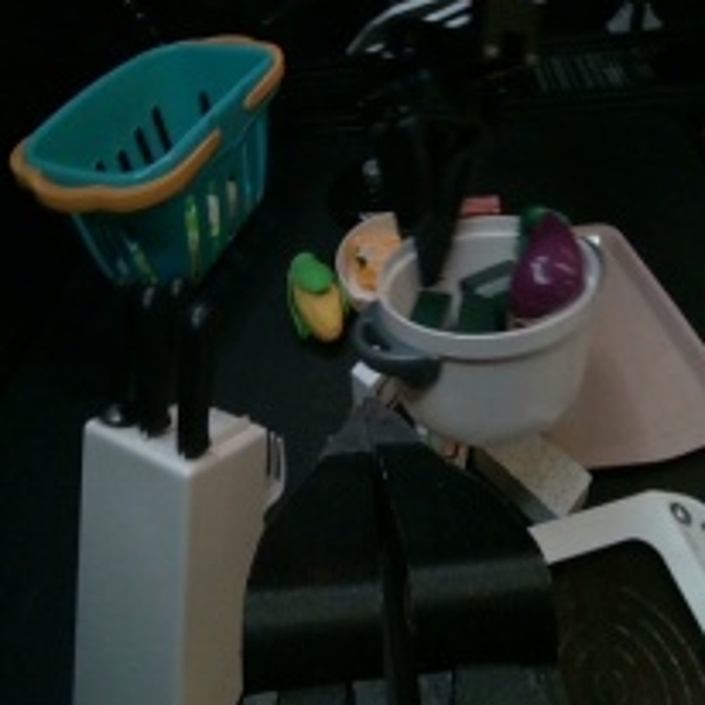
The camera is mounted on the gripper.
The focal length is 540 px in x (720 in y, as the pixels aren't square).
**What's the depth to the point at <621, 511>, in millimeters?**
299

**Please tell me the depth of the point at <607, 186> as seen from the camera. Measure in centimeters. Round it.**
51

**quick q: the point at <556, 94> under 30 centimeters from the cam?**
no

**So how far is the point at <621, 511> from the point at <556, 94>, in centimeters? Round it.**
44

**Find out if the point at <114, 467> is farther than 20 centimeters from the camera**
yes

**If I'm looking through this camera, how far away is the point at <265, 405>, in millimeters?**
402

